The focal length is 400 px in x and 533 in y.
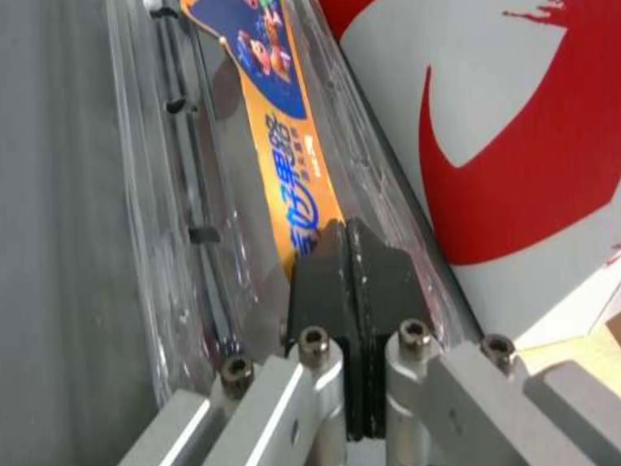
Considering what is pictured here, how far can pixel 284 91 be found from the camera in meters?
0.17

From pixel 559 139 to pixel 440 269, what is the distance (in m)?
0.09

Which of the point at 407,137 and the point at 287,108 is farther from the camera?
the point at 407,137

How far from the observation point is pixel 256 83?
0.17 m

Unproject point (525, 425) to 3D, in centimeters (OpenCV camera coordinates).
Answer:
(3.9, 2.6, 7.1)

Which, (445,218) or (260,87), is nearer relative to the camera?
(260,87)

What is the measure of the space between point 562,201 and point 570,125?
2.8cm

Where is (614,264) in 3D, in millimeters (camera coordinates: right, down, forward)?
(143, 11, 183)

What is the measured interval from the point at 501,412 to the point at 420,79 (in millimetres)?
210

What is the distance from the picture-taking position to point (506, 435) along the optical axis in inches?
2.75

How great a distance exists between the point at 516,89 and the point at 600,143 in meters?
0.04

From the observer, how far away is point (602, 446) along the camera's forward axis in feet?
0.23

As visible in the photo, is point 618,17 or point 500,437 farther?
point 618,17

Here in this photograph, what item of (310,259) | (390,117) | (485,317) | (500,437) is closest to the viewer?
(500,437)

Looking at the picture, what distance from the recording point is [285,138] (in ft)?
0.53

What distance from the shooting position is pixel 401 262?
0.13 meters

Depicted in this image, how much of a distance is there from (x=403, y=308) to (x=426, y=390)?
0.87 inches

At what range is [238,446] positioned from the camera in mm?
72

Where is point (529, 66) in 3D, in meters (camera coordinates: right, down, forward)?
(0.112, -0.064, 0.198)

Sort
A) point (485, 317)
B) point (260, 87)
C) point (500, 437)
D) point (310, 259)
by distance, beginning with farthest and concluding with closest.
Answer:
point (485, 317) → point (260, 87) → point (310, 259) → point (500, 437)

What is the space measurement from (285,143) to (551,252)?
13.8 cm

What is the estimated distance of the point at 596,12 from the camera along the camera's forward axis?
0.576ft

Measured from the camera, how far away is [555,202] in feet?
0.63
